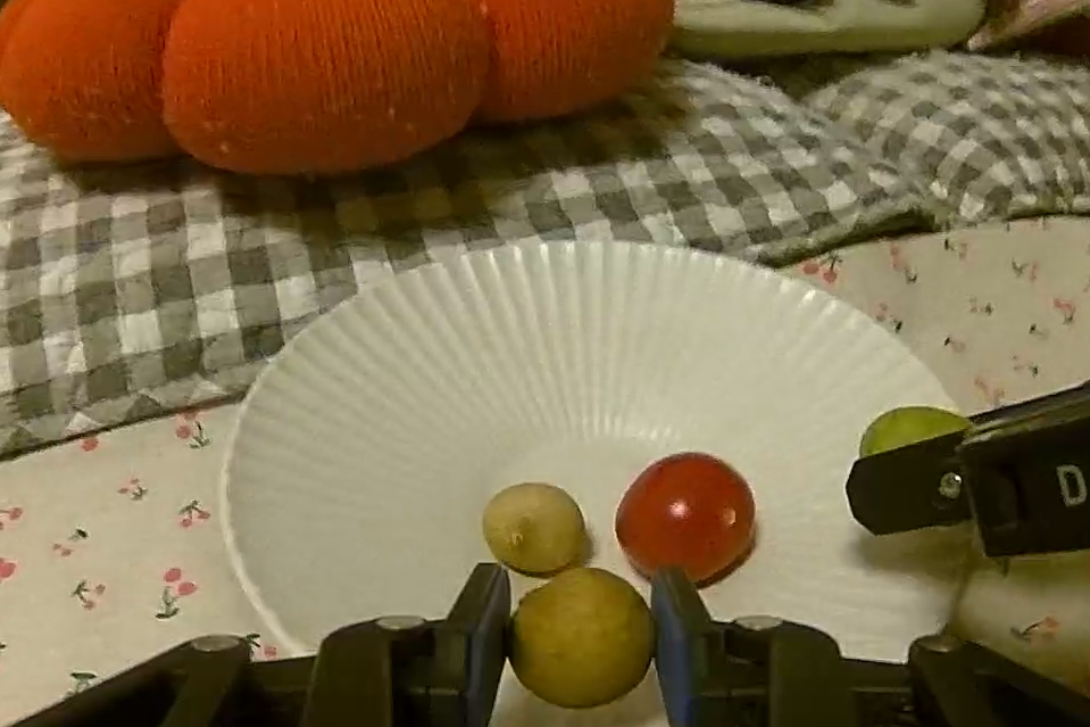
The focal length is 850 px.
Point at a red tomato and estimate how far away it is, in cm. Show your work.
Pixel: (690, 506)
Opposite edges: (618, 509), (753, 525)
Size in pixels = sqrt((753 - 618)^2 + (525 - 509)^2) = 136 px
Actual size: about 3.7 cm
Depth = focal length * actual size / size in pixels = 850 * 3.7 / 136 = 23.1 cm
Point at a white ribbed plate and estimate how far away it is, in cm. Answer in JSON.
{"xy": [463, 378], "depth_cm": 27.9}
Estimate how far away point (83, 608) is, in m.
0.22
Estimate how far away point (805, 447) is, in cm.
25.7
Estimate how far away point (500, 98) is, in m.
0.33
